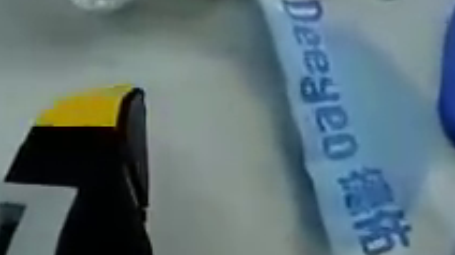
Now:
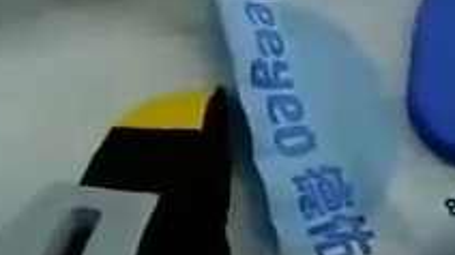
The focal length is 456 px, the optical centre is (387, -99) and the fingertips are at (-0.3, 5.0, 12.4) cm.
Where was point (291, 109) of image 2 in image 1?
[336, 119]
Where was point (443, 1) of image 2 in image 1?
out of view
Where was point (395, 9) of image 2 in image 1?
[427, 26]
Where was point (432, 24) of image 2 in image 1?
out of view
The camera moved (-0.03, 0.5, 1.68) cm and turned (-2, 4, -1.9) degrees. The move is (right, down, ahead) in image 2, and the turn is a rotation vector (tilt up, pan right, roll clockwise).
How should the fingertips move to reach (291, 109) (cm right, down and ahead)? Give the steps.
In image 1: (336, 119)
Lens distortion: too large to triangulate
Depth ≈ 11.4 cm
Right of the camera ≈ -2.7 cm
Down from the camera ≈ 5.7 cm
From the fingertips = (right, down, depth) − fingertips = (-2.7, 5.7, 11.4) − (-0.3, 5.0, 12.4) = (-2.4, 0.7, -1.0) cm
Would closing now pinch that exact spot? maybe
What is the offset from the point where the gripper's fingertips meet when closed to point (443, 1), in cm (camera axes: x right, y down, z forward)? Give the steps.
In image 1: out of view, so can't triangulate
Depth ≈ 14.4 cm
Right of the camera = (x − centre x) × depth / focal length = (443 − 387) × 14.4 / 456 = 1.8 cm
Down from the camera = (y − centre y) × depth / focal length = (1 − (-99)) × 14.4 / 456 = 3.2 cm
From the fingertips = (right, down, depth) − fingertips = (1.8, 3.2, 14.4) − (-0.3, 5.0, 12.4) = (2.1, -1.8, 2.0) cm
Would closing now pinch that exact spot? no
